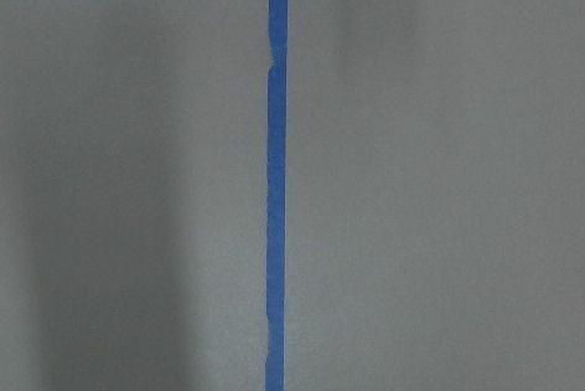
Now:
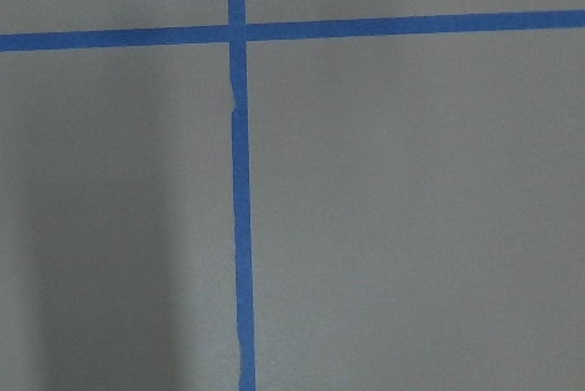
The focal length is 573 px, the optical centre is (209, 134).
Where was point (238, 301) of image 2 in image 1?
[268, 276]
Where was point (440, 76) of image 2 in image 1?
[503, 36]
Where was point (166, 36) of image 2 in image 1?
out of view
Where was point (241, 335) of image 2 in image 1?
[270, 313]
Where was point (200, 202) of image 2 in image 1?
[230, 169]
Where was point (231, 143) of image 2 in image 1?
[266, 105]
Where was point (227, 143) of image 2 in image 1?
[262, 105]
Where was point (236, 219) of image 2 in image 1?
[269, 188]
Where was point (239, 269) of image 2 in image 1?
[271, 243]
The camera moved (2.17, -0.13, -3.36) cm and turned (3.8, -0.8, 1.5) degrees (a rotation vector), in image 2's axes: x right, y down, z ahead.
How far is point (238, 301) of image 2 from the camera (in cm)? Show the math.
Match in image 1: (268, 276)
Lens distortion: small
Corrected for the turn = (268, 276) rotated by (-3.8, 0.8, -1.5) degrees = (282, 316)
Disparity in x = 282 - 238 = 44 px
Pixels from centre = 282 - 209 = 73 px
Depth = (focal length × move right - pixels from centre × move ahead) / disparity = (573 × 2.17 - 73 × (-3.36)) / 44 = (1243.41 - (-245.28)) / 44 = 1488.69 / 44 = 33.8 cm
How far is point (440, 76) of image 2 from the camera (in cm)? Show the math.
Match in image 1: (503, 36)
Lens distortion: small
Corrected for the turn = (503, 36) rotated by (-3.8, 0.8, -1.5) degrees = (508, 66)
Disparity in x = 508 - 440 = 68 px
Pixels from centre = 508 - 209 = 299 px
Depth = (focal length × move right - pixels from centre × move ahead) / disparity = (573 × 2.17 - 299 × (-3.36)) / 68 = (1243.41 - (-1004.64)) / 68 = 2248.05 / 68 = 33.1 cm
